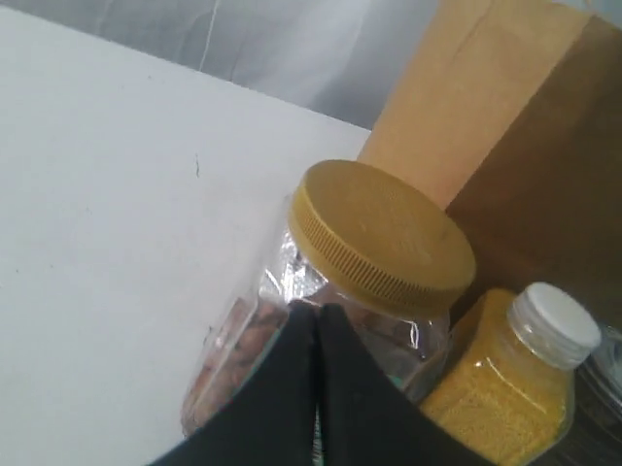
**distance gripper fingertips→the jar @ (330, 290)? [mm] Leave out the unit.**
76

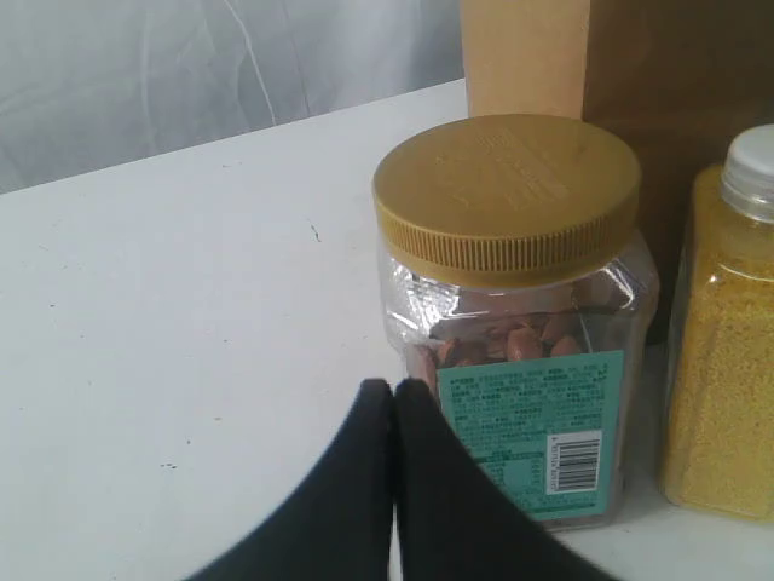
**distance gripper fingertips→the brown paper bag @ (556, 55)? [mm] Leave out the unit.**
192

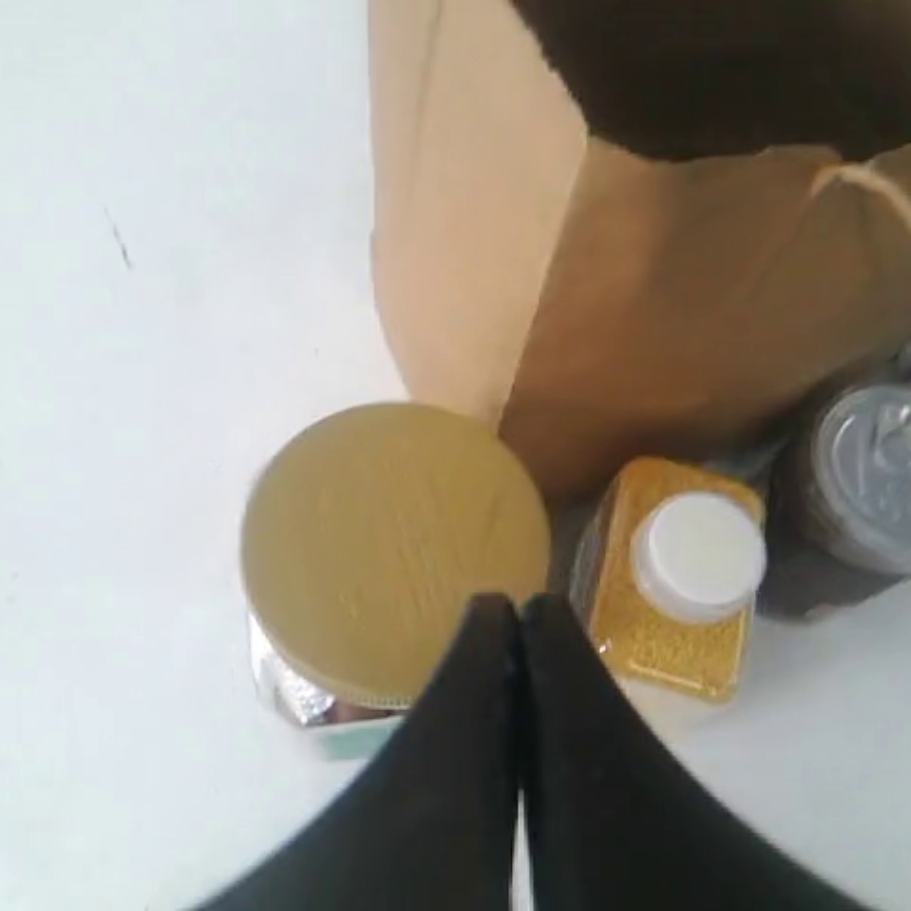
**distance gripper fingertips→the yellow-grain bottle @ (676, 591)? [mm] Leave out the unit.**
176

